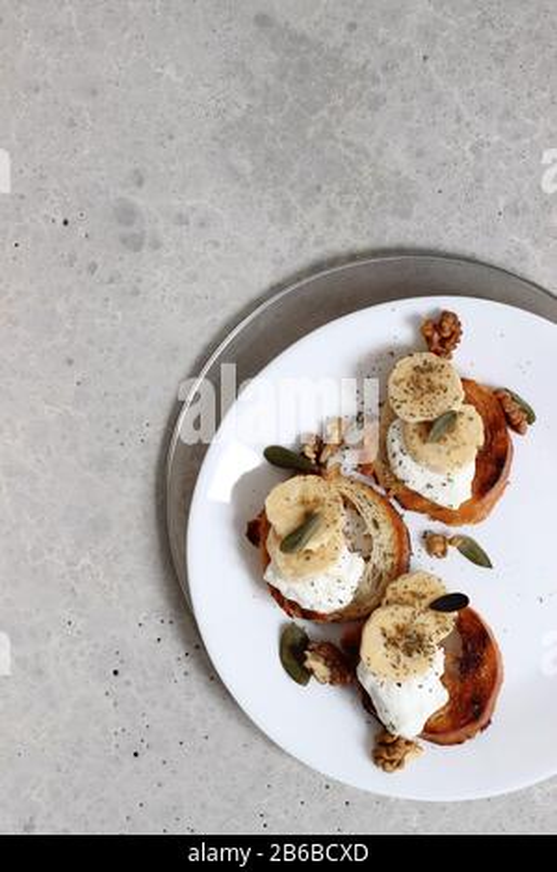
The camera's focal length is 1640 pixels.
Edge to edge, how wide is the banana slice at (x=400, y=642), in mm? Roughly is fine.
~34mm
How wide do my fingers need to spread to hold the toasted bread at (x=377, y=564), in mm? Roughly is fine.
~61mm
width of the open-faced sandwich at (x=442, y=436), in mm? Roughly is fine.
~66mm
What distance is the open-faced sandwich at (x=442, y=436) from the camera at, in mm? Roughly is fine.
~648mm
